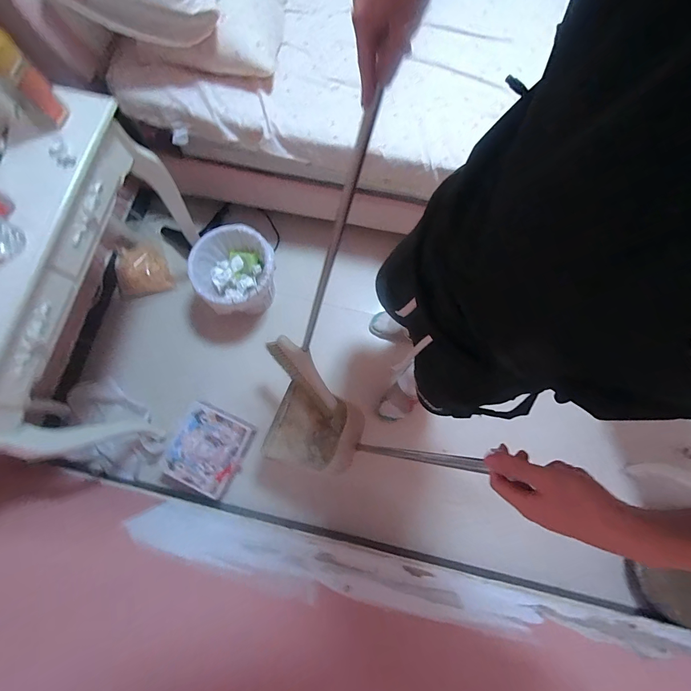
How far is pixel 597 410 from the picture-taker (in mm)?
345

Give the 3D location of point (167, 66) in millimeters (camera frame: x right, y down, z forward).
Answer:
(-539, -846, 1023)

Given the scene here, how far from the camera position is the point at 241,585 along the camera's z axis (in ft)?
2.730

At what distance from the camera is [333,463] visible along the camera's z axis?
96.6 centimetres

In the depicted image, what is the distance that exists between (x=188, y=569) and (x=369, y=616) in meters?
0.464

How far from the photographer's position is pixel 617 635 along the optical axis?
932mm

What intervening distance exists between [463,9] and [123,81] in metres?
1.053

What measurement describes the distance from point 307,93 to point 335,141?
7.30 inches

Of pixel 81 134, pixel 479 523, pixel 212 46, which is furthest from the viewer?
pixel 479 523

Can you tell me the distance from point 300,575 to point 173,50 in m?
1.419

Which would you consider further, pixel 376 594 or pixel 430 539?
pixel 430 539

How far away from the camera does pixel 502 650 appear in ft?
2.358

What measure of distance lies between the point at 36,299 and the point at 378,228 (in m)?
1.041

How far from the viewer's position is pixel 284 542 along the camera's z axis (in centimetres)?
102.8

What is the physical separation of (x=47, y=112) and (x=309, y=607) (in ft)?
3.909

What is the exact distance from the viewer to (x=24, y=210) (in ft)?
2.105

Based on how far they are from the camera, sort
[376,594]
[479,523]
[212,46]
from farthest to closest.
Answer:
1. [479,523]
2. [212,46]
3. [376,594]

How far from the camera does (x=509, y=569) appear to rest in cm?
113.4

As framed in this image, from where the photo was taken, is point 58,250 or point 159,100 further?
point 159,100

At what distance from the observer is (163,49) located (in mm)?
888

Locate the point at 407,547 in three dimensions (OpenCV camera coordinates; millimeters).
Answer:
(217, 703, 1172)

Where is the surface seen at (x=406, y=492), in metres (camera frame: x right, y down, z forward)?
(0.236, 0.564, 1.296)

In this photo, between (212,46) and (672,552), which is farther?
(212,46)
